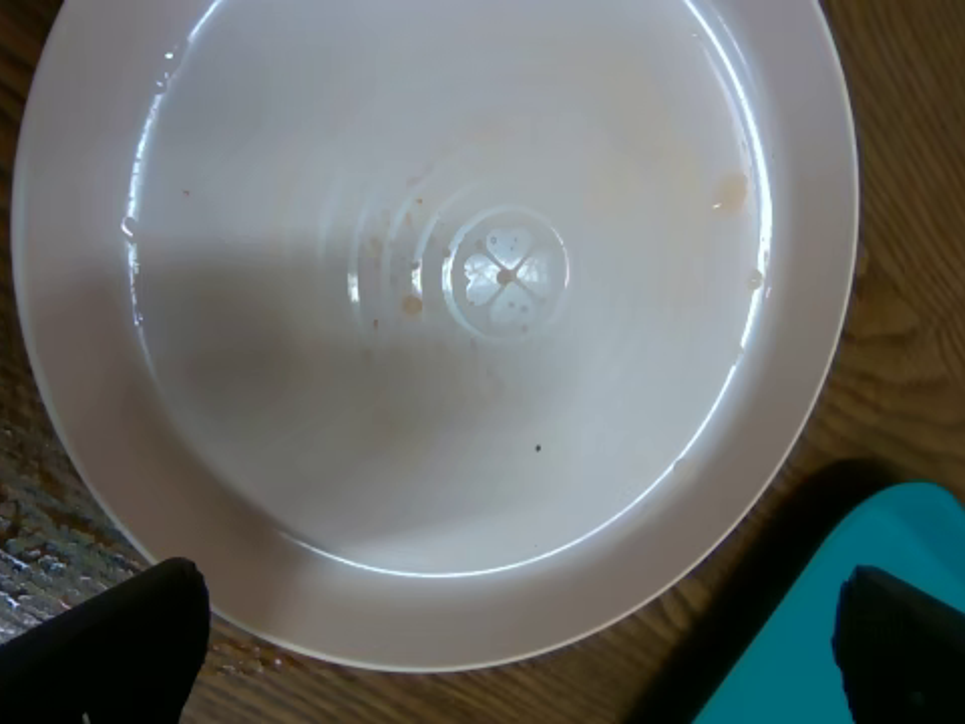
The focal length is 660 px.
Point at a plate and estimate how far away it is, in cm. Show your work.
Location: (435, 238)
Edges: (25, 335), (837, 335)
Size in the image = 837 - 25 = 812 px
Actual size ~ 18.9 cm
Depth = focal length * actual size / size in the image = 660 * 18.9 / 812 = 15.4 cm
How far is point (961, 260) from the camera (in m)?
0.244
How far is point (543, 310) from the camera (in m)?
0.173
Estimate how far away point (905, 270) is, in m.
0.232
